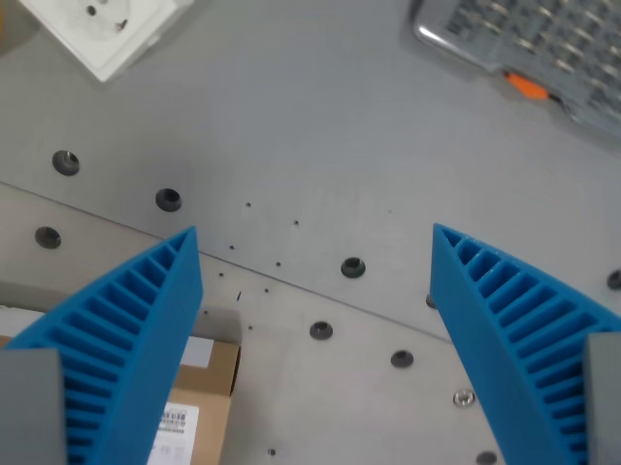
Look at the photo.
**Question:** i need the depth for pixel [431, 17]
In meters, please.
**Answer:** 0.343 meters

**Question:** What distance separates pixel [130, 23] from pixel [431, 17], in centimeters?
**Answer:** 16.7 centimeters

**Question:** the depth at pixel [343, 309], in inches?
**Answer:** 17.5 inches

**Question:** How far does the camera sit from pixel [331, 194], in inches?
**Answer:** 15.9 inches

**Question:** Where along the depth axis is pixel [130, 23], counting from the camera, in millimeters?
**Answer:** 308 millimeters

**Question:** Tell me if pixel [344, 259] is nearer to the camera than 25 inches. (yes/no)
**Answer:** yes

